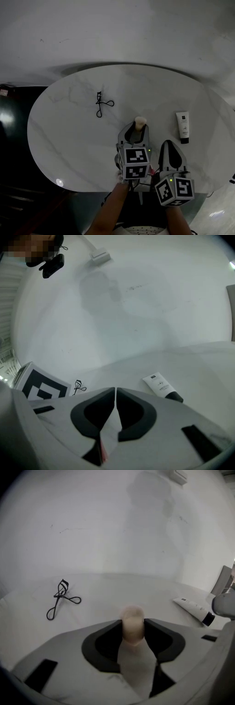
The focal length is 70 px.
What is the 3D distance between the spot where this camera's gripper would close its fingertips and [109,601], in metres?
0.06

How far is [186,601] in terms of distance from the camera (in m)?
0.13

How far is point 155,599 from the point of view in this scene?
0.16 m

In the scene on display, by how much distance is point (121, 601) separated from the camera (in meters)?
0.15

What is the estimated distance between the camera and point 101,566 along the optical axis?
26.8cm

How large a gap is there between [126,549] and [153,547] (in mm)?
115

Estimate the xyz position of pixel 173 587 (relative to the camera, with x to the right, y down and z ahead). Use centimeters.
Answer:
(22.2, 0.0, 22.3)

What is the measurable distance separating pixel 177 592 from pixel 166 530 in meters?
0.26

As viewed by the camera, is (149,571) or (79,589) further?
(149,571)

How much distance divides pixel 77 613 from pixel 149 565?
299 millimetres

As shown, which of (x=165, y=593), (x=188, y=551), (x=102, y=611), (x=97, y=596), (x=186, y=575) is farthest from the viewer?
(x=186, y=575)

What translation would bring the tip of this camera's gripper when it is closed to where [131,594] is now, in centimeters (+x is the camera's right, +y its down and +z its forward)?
(1.2, -3.5, 6.8)

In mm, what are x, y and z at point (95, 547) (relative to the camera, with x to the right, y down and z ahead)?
(-84, -145, 233)

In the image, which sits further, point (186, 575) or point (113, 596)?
point (186, 575)

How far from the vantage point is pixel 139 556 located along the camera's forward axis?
0.25 metres

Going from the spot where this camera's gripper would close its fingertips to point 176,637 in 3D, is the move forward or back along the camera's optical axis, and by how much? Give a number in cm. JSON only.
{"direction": "back", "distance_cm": 7.0}

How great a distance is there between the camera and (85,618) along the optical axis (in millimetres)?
111

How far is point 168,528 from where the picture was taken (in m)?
0.19

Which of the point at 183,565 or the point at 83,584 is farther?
the point at 183,565

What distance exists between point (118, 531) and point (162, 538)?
18.3 centimetres

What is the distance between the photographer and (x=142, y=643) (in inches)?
3.26

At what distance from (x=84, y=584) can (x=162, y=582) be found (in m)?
0.29

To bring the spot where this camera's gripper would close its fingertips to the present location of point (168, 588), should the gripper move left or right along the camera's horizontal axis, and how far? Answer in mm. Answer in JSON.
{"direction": "right", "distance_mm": 164}

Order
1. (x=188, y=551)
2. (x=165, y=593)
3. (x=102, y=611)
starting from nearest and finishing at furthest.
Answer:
1. (x=102, y=611)
2. (x=165, y=593)
3. (x=188, y=551)

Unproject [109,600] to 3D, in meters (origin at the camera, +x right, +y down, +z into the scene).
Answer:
(-0.018, 0.029, 0.152)

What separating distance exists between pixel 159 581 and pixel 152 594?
120 mm

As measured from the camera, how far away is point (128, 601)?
0.496ft
